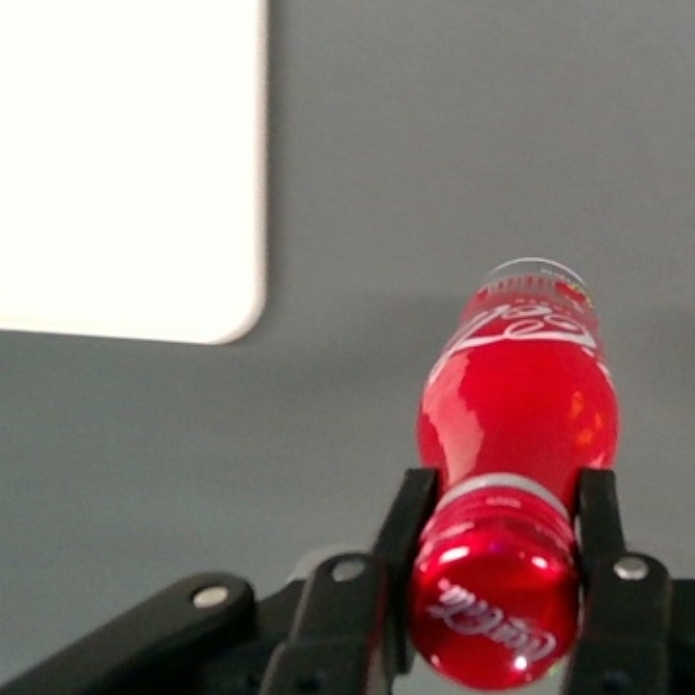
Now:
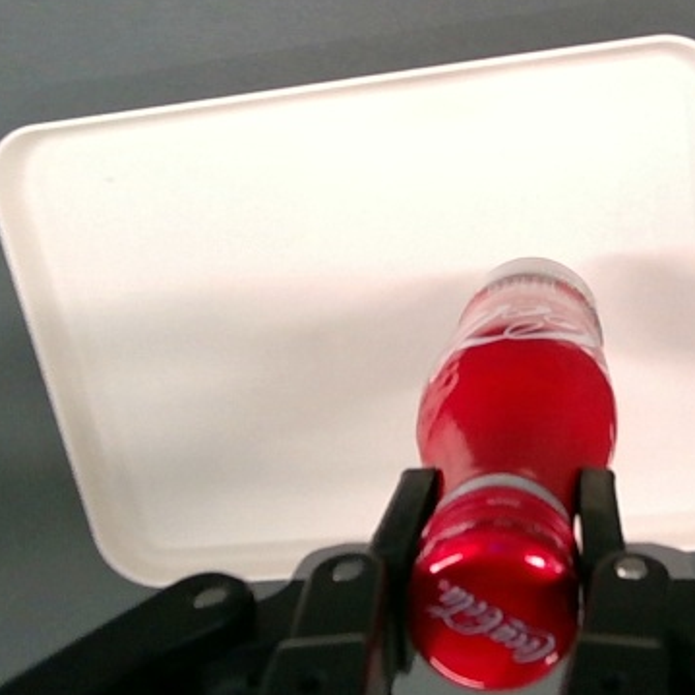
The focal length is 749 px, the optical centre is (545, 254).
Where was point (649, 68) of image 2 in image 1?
out of view
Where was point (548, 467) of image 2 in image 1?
moved
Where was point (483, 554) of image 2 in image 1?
moved
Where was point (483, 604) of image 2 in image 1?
moved
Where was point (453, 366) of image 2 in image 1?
moved
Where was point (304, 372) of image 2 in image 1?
out of view
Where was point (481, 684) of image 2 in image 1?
moved
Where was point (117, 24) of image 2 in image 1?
out of view
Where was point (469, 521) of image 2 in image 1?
moved
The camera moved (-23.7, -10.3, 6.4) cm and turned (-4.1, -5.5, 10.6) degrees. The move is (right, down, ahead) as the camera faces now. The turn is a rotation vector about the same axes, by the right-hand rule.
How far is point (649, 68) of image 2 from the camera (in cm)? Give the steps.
Match in image 1: out of view, so can't triangulate
Estimated depth ≈ 35.4 cm
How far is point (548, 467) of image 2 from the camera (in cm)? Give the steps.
Match in image 1: it moved, so can't triangulate
Estimated depth ≈ 15.1 cm
